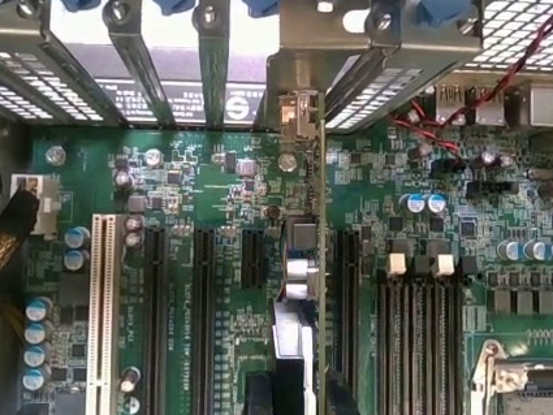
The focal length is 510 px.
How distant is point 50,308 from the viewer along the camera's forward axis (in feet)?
0.69

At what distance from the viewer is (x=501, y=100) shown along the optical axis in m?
0.22

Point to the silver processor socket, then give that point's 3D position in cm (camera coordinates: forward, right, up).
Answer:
[549,393], at (23.4, 12.1, -8.3)

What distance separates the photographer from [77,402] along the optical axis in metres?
0.21

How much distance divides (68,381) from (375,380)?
130mm

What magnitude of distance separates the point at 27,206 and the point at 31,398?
0.300ft

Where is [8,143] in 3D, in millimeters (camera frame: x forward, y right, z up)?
(205, -111, 26)

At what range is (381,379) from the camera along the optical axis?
22.6cm

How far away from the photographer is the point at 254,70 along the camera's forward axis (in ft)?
0.48

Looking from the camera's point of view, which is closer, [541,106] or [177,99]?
[177,99]

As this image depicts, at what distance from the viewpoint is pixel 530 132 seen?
22.4 centimetres

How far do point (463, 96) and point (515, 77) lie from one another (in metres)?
0.02

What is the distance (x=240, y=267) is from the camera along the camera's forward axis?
222mm

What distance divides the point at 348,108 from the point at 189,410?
14.0 cm

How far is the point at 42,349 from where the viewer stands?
206 mm

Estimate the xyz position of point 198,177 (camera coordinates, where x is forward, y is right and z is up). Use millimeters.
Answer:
(223, -34, 13)

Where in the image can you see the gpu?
[299, 262]

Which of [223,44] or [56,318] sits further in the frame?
[56,318]

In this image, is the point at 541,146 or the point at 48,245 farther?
the point at 541,146
